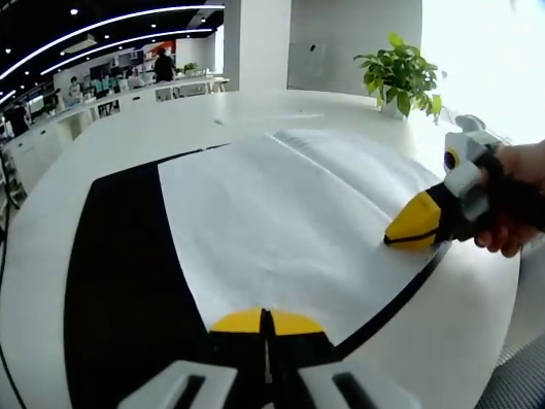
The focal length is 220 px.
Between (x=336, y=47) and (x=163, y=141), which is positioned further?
(x=336, y=47)

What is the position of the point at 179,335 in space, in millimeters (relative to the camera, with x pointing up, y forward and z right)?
(-77, 103, -54)

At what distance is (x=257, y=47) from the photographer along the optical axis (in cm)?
227.8

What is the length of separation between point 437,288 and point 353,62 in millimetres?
3117

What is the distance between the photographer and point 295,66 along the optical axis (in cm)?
311.7

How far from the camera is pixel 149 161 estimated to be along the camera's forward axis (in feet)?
0.95

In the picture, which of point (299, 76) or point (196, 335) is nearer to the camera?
point (196, 335)

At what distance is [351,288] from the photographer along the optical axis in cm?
13.2

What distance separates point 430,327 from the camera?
0.347 ft

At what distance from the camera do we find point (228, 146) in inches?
12.55

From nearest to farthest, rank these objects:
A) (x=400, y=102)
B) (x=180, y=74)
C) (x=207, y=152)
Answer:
(x=207, y=152) < (x=400, y=102) < (x=180, y=74)

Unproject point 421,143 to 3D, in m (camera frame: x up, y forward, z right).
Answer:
(0.169, 0.475, 0.409)

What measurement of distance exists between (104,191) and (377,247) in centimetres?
31.6

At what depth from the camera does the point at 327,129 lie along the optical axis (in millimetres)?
449

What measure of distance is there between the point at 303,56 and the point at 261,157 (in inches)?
140.22

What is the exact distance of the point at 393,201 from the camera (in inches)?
8.27

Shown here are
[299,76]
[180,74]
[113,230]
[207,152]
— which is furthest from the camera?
[180,74]

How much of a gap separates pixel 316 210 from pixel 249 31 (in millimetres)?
2920

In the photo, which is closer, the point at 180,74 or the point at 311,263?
the point at 311,263

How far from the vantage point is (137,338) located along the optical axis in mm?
95

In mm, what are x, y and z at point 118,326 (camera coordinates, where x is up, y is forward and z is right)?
(-78, 98, -99)

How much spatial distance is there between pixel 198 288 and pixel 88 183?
0.27 m

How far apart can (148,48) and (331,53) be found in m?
5.06
